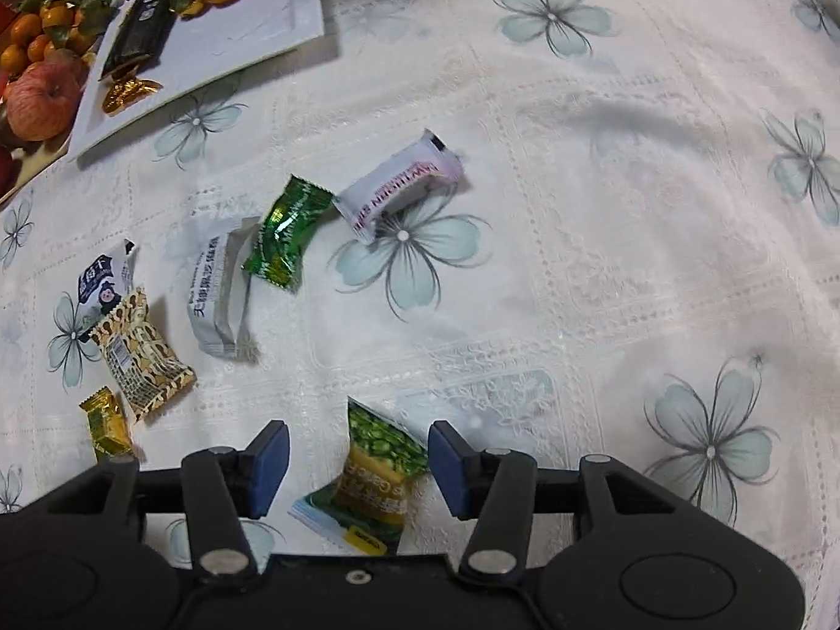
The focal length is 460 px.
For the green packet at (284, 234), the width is 3 cm.
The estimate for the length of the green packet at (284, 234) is 6 cm.
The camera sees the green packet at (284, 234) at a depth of 23 cm.
